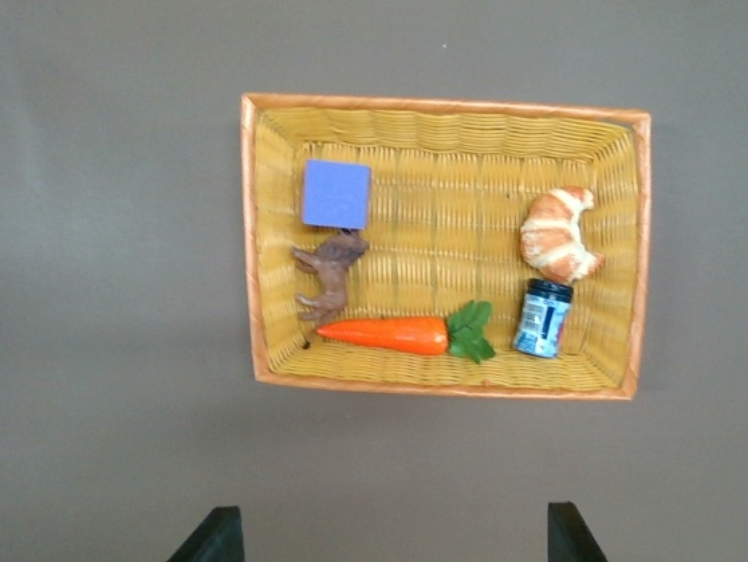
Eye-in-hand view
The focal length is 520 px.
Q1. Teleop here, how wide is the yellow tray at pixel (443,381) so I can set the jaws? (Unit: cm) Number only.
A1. 28.1

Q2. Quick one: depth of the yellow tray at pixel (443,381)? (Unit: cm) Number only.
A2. 53.8

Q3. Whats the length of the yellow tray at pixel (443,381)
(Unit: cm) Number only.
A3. 39.3

